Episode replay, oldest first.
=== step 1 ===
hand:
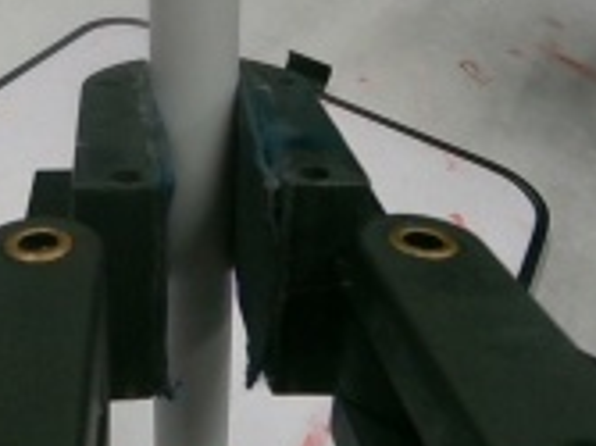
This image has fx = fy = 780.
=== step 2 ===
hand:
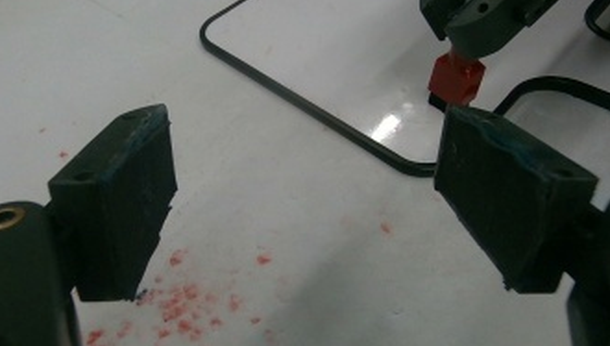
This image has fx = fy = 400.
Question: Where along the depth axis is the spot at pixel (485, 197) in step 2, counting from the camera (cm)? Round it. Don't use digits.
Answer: nine centimetres

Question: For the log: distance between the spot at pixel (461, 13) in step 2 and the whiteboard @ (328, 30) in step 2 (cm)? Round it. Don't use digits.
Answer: ten centimetres

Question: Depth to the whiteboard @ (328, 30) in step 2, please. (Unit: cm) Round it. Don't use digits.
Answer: twenty-one centimetres

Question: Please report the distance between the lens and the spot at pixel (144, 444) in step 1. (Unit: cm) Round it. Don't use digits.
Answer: fifteen centimetres

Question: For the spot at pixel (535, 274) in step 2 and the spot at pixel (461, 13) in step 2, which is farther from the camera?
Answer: the spot at pixel (461, 13) in step 2

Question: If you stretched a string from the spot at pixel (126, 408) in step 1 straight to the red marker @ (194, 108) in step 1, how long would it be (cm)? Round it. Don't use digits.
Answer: eight centimetres

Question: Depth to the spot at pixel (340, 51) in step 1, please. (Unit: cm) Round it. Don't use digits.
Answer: twenty-nine centimetres

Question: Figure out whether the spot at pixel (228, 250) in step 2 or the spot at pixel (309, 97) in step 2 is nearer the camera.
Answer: the spot at pixel (228, 250) in step 2

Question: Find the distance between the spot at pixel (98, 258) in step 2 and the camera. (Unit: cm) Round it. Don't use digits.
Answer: eight centimetres

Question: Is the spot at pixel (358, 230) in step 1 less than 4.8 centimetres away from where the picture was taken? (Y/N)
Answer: N

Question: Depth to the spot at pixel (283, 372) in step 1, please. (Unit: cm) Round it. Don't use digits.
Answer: eight centimetres

